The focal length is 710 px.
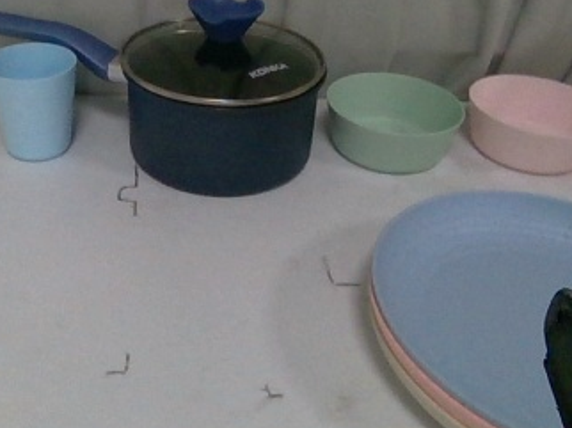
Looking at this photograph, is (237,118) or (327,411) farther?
(237,118)

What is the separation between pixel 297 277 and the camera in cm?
50.4

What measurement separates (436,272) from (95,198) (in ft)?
0.86

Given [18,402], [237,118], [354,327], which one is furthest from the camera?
[237,118]

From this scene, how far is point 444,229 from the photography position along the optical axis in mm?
515

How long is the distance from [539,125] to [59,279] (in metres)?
0.48

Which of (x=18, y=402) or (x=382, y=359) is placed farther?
(x=382, y=359)

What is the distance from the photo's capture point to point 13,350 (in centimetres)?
41.9

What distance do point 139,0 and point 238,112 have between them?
0.587 feet

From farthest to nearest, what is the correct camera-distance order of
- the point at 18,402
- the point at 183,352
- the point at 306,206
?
the point at 306,206 > the point at 183,352 > the point at 18,402

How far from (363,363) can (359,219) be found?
15.2cm

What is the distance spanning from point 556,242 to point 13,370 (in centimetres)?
37.5

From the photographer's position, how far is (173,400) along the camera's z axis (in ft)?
1.33

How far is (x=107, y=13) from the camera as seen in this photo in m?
0.61

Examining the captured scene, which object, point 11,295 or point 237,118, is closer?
point 11,295

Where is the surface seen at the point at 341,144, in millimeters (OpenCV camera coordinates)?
(47, -61, 633)

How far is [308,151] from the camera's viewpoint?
2.012 feet

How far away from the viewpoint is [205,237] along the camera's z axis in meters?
0.53

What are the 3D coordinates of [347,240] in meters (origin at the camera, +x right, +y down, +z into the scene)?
(0.044, 0.019, 0.546)

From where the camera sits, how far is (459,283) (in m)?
0.50

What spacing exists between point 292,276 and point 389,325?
0.343 feet

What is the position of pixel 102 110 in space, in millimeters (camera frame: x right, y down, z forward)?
(-181, -101, 678)

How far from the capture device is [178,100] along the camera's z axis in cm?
51.2
